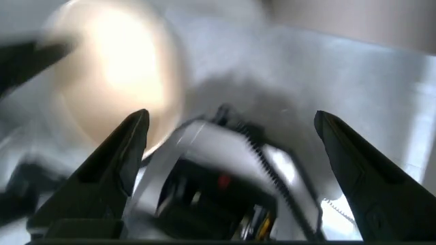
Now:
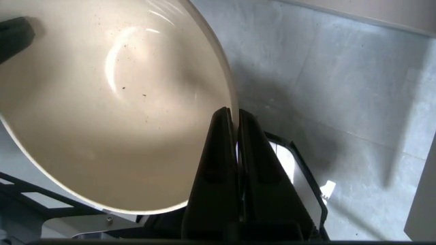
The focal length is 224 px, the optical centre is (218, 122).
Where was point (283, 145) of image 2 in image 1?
[283, 152]
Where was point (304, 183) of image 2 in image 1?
[302, 186]
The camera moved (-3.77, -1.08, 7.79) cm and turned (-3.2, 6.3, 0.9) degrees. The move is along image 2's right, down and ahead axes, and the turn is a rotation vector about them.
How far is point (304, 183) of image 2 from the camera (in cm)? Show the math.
Match in image 1: (302, 186)
Lens distortion: small
Without the rotation = (302, 186) rotated by (3.2, -6.3, -0.9) degrees = (275, 170)
Disparity in x = 275 − 304 = -29 px
Pixels from centre = 275 − 218 = 57 px
Depth = (focal length × move right − pixels from centre × move ahead) ÷ disparity = (224 × (-3.77) − 57 × 7.79) ÷ (-29) = (-844.48 − 444.03) ÷ (-29) = -1288.51 ÷ (-29) = 44.4 cm
